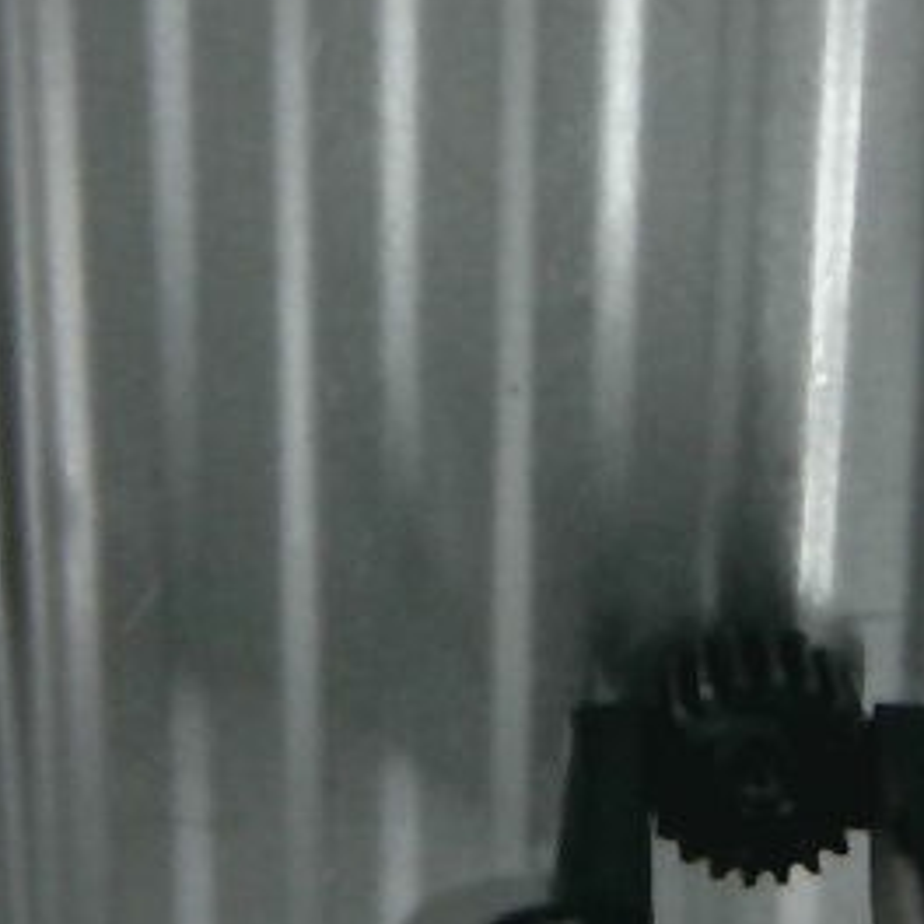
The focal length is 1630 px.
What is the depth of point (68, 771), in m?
0.156
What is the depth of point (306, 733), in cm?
15.7
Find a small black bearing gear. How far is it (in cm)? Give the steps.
Location: (764, 757)
Edge pixels: (761, 631), (761, 873)
Span in pixels = 873 - 631 = 242 px
True span ~ 2.2 cm
Depth = focal length * true span / span in pixels = 1630 * 2.2 / 242 = 14.8 cm
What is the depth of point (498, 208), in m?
0.148
